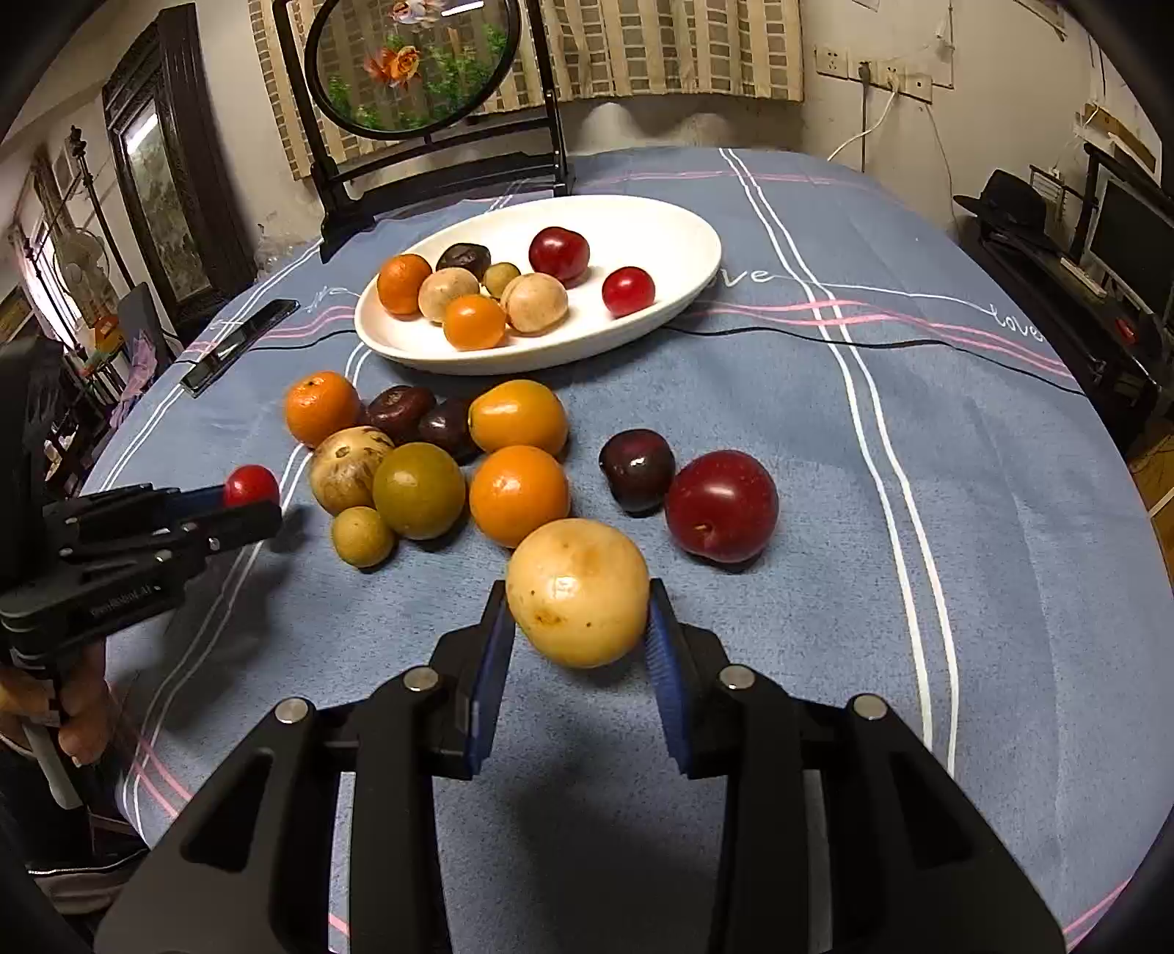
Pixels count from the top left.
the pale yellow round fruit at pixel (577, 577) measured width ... 34 mm
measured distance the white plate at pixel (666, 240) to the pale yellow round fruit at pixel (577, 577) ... 291 mm
